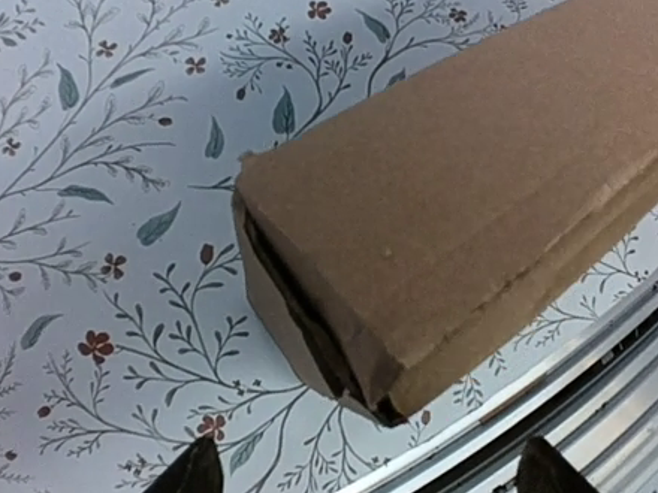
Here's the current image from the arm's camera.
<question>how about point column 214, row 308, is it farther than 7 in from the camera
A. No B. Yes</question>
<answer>B. Yes</answer>
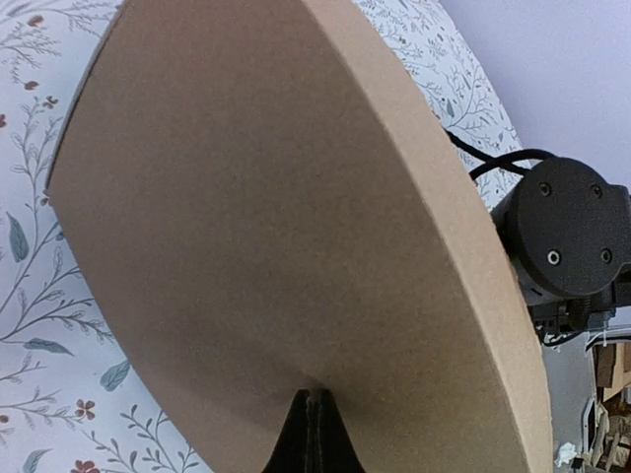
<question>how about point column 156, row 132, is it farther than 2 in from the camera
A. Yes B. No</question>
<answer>A. Yes</answer>
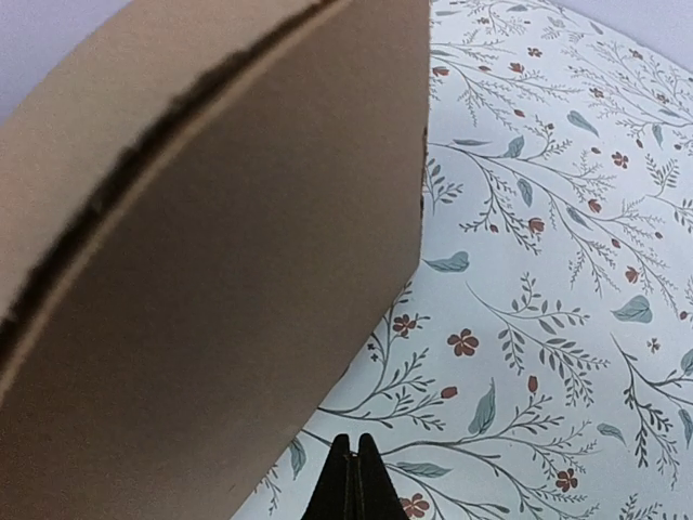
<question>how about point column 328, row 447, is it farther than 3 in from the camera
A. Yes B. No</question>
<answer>A. Yes</answer>
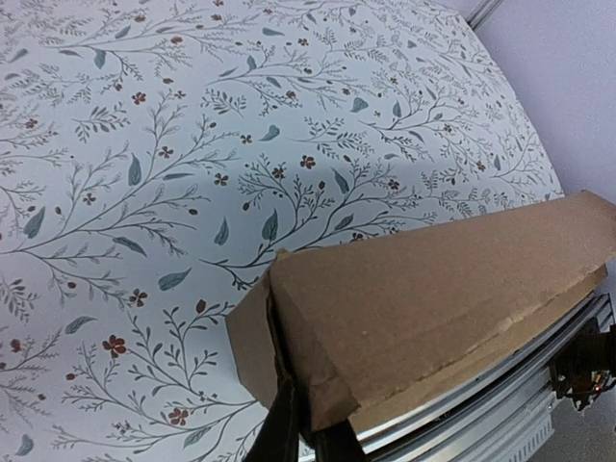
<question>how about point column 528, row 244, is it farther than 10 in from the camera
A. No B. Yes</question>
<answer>A. No</answer>
